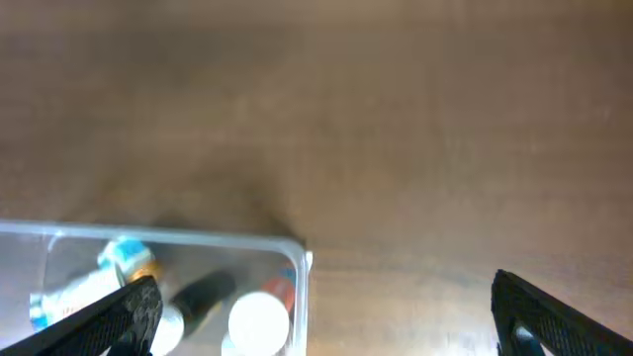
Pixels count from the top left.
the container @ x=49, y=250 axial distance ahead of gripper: 8.4 in
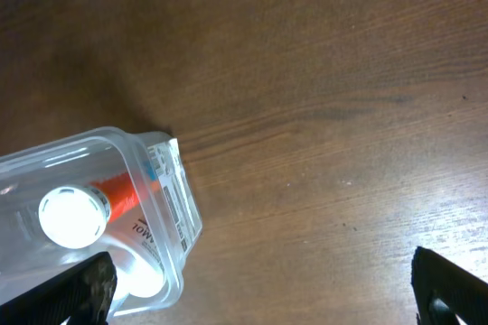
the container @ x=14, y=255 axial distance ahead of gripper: 7.4 in
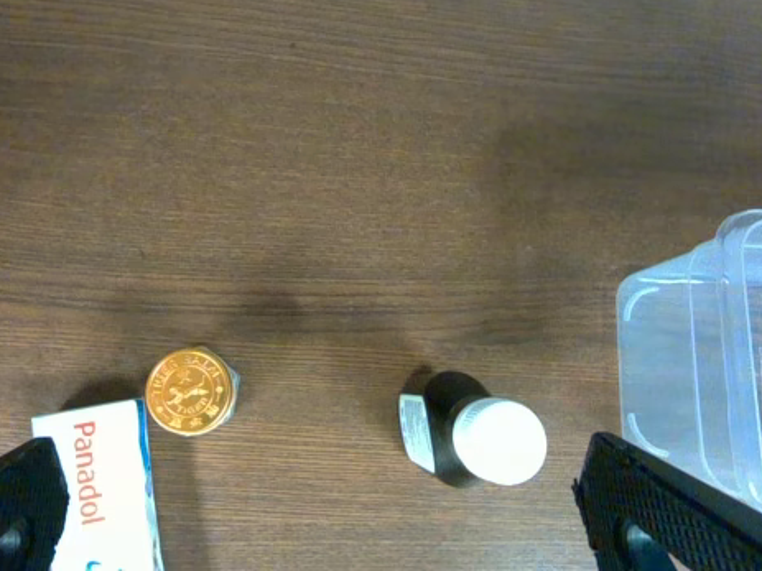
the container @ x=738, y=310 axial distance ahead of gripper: 4.9 in
